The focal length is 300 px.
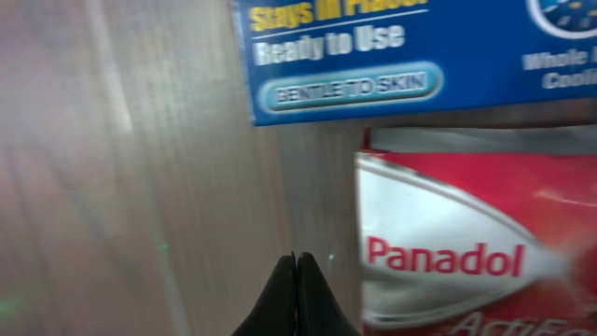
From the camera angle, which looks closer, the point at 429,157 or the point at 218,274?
the point at 429,157

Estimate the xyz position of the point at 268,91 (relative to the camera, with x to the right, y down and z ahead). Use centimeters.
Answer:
(-0.8, -2.1, 8.6)

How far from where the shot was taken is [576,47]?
2.63 inches

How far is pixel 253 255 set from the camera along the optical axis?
5.52 inches

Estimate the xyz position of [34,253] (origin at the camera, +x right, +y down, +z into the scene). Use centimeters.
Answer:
(-14.9, 5.0, 17.2)

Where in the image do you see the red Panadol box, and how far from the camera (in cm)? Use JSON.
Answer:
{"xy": [448, 244], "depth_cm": 7.8}

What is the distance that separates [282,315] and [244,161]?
0.077 m

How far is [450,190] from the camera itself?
7.5 centimetres

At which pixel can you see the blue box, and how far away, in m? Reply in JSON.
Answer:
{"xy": [392, 56], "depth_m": 0.076}

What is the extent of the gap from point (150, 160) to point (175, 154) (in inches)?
0.54

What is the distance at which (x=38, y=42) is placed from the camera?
0.431ft

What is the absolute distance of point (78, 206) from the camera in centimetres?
15.4

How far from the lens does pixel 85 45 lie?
0.416ft

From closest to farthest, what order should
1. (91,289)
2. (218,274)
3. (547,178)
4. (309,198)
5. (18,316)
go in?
(547,178), (309,198), (218,274), (91,289), (18,316)

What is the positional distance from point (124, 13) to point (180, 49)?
2.7cm

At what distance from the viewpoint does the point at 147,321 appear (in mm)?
169

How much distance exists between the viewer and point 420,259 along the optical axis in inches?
3.18

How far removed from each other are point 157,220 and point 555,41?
0.158m
